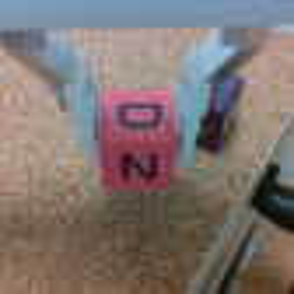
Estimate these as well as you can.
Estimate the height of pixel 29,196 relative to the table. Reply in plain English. Measured up from the table, pixel 29,196 is at 0.0cm.
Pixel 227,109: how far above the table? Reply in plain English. Pixel 227,109 is 3.4cm above the table.
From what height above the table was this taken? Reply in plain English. The lens's height over the table is 17.9cm.
